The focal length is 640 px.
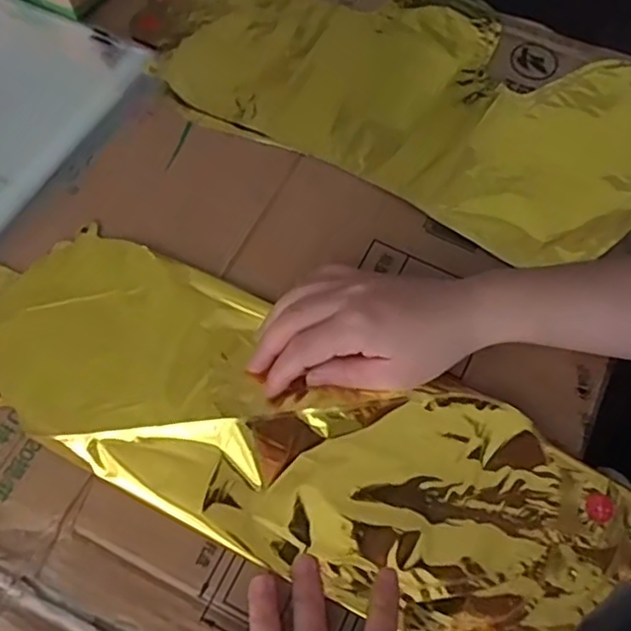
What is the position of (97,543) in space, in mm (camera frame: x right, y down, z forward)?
(-116, 122, 360)

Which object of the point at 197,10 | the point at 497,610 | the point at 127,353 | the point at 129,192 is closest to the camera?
the point at 497,610

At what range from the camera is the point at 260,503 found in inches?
14.25

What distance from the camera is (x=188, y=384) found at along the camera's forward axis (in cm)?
39.2

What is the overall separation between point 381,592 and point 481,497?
76 millimetres

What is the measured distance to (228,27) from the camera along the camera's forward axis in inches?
20.00

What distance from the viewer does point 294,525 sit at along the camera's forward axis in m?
0.359

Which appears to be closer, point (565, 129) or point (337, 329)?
point (337, 329)

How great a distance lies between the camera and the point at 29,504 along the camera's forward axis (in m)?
0.371

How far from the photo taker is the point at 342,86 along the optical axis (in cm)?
47.6

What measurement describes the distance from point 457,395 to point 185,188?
236 millimetres

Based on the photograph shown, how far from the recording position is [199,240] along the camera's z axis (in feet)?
1.464

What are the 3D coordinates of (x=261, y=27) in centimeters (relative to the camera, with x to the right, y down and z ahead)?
(-4.2, -22.9, 50.5)

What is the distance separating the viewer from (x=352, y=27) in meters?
0.500

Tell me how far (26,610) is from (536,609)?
26.8cm

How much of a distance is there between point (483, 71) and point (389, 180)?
129mm

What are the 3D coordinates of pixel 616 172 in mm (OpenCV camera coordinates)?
(222, -105, 452)

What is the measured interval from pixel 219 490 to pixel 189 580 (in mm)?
47

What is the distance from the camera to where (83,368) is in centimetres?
39.8

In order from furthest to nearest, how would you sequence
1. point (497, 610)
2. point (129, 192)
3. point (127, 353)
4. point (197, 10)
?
point (197, 10) → point (129, 192) → point (127, 353) → point (497, 610)

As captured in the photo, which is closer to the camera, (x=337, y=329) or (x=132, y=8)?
(x=337, y=329)

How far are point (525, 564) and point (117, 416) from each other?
0.245 meters

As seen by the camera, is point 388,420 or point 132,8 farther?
point 132,8
